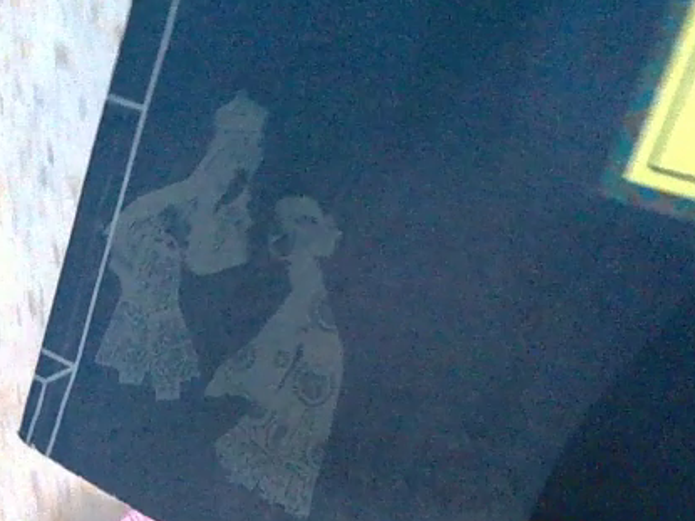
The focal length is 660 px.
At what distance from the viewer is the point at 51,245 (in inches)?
5.41

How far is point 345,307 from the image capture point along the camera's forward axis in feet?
0.31

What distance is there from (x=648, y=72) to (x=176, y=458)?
0.293 ft

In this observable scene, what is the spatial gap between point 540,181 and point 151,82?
67mm

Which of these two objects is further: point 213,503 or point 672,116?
point 213,503

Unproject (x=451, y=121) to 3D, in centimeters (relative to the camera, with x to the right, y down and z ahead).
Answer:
(1.4, -1.8, 8.9)

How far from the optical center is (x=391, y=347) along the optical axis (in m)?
0.09

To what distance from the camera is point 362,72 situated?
0.10 metres

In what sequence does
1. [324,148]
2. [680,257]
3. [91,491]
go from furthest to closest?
[91,491] → [324,148] → [680,257]

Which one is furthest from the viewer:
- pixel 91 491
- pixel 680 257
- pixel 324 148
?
pixel 91 491

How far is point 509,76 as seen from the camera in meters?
0.09

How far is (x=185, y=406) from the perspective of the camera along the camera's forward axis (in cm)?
10.8

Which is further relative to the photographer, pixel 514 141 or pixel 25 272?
pixel 25 272

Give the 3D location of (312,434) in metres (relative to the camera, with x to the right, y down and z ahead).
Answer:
(-0.005, 0.027, 0.098)

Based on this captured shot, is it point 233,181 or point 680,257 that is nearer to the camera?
point 680,257

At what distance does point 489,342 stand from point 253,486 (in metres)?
0.04

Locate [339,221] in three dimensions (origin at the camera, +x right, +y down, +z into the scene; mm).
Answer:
(-1, -5, 96)

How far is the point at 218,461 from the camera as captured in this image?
10.5 centimetres

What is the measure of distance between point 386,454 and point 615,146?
0.05 m

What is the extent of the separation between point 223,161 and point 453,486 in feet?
0.20

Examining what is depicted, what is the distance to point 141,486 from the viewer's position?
0.11 metres

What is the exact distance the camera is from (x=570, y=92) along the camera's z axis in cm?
8.2

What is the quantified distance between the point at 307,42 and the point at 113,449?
0.253 feet
